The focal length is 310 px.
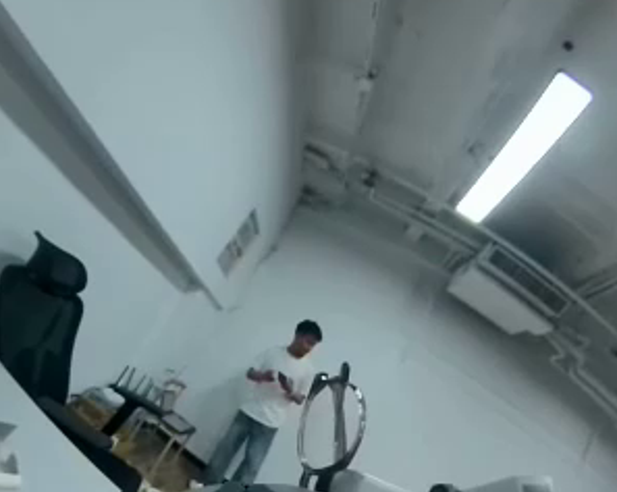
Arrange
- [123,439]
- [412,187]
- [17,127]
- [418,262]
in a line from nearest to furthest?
[17,127] → [123,439] → [412,187] → [418,262]

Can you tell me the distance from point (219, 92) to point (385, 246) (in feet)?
8.113

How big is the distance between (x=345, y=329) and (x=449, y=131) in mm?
1926

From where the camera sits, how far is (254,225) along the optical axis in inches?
110.05

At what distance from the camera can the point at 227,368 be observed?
2791 mm

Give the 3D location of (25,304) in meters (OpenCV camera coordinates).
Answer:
(-0.947, 0.144, 0.790)

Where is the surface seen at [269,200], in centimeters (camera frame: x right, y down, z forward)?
(-34.1, -41.1, 285.1)

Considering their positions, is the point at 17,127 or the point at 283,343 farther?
the point at 283,343

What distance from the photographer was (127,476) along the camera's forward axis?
0.851 m

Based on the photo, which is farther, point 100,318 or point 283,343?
point 283,343

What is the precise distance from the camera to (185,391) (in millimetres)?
2635

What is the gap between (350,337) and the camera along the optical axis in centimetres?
304.2

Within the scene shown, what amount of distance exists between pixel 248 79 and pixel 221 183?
2.077 ft

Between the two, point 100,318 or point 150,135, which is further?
point 100,318

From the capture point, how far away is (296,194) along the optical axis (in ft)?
11.363

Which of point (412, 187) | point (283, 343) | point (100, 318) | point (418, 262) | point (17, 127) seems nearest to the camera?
point (17, 127)

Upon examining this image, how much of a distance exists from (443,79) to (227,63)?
137.9 centimetres

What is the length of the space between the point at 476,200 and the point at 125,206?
2.156 metres

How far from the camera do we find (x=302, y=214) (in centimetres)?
367.7

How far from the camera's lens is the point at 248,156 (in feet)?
7.062

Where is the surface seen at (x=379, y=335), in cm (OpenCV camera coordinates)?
(72.1, 85.7, 307.5)

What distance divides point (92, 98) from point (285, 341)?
2.572 m

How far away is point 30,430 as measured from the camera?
368 millimetres
